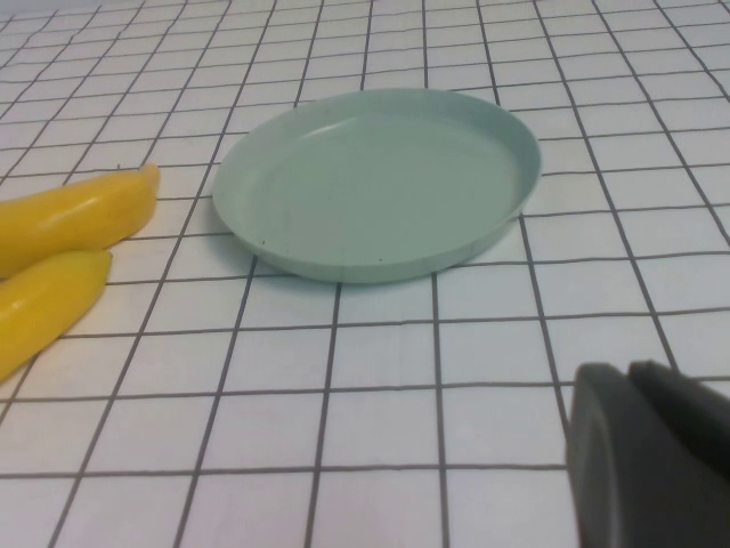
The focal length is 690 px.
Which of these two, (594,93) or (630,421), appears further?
(594,93)

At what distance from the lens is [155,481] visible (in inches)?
11.02

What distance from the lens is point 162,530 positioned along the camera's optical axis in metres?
0.263

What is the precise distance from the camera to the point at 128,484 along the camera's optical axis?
0.920ft

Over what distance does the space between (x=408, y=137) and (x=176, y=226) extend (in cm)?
16.4

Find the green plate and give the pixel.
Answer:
(376, 184)

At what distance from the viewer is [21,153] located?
0.530m

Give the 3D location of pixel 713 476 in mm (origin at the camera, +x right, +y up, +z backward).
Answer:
(44, -24, -88)

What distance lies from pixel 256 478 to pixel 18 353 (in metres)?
0.135

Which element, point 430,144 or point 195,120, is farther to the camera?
point 195,120

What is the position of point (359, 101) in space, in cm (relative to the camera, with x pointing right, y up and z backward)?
(-0.2, 13.3, -49.0)

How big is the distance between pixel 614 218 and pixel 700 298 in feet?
0.240

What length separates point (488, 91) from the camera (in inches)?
20.68

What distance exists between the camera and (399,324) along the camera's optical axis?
33.5cm

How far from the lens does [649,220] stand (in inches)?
14.90

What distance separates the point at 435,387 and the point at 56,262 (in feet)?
0.668

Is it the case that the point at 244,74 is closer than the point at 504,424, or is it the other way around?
the point at 504,424

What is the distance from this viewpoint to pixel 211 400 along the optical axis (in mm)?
309
